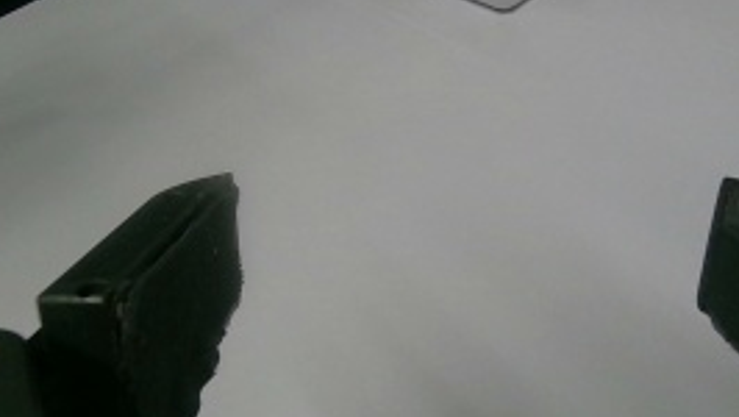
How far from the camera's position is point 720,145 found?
243mm

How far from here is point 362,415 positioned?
210 millimetres

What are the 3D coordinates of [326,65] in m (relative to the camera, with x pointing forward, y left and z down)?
(0.351, 0.024, -0.084)

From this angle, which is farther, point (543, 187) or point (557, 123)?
point (557, 123)

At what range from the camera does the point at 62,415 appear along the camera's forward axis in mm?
70

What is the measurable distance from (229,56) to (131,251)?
0.331m

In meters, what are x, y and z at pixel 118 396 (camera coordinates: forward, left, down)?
(0.068, 0.027, 0.020)

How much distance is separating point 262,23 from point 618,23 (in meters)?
0.224

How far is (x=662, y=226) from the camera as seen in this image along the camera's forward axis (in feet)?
0.742

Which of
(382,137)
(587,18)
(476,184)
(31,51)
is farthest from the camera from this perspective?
(31,51)

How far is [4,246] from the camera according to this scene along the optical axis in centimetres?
31.7

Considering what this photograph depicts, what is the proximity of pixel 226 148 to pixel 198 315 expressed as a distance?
25.2cm

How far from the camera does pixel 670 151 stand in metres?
0.248

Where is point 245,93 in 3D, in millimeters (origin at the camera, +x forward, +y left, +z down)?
(352, 71, -67)

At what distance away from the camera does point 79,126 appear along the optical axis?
0.372 metres

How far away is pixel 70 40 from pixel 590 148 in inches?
14.98

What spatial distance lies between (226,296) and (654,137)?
0.736 feet

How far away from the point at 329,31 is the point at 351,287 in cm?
19.3

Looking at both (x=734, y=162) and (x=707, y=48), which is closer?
(x=734, y=162)

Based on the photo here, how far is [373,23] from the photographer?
0.369 metres

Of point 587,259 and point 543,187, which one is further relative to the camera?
point 543,187

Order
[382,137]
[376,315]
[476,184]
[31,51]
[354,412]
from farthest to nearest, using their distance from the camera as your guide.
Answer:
1. [31,51]
2. [382,137]
3. [476,184]
4. [376,315]
5. [354,412]

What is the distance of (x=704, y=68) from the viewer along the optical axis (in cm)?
27.5
